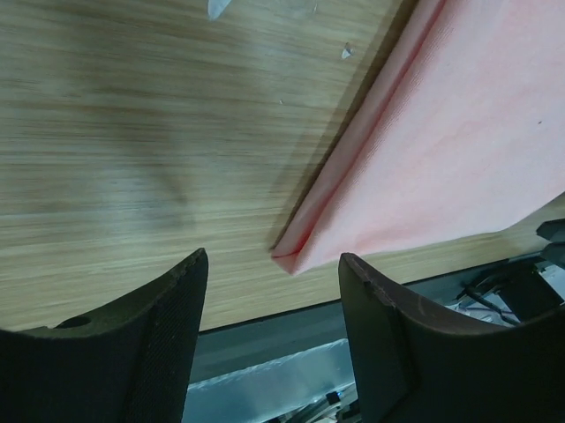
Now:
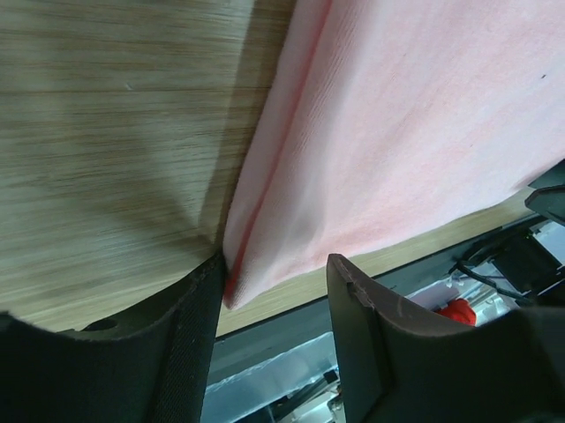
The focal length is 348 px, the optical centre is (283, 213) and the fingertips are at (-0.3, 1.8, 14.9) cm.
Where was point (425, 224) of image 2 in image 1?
[443, 233]
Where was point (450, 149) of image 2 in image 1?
[468, 170]
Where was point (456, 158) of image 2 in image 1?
[472, 178]
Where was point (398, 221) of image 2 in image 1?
[422, 226]
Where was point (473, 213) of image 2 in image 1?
[484, 235]
